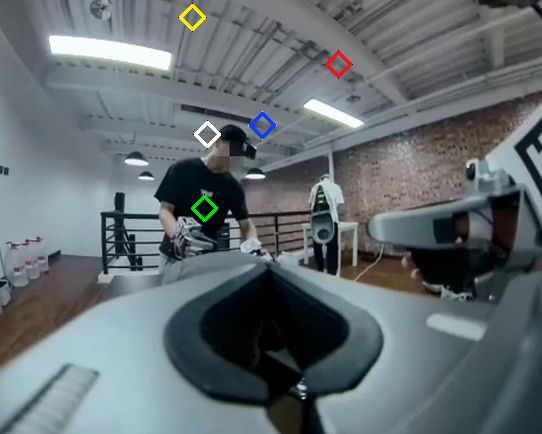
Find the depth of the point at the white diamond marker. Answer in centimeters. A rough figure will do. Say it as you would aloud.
Four hundred five centimetres

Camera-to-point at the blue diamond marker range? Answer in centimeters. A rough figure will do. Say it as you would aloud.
Three hundred sixty-two centimetres

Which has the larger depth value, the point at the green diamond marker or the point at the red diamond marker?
The point at the red diamond marker

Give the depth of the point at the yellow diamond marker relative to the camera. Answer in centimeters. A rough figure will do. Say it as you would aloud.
One hundred two centimetres

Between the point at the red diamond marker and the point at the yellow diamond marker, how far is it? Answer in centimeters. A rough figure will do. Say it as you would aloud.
One hundred ninety-two centimetres

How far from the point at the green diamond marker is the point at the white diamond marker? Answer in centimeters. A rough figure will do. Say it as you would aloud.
Three hundred eighty-nine centimetres

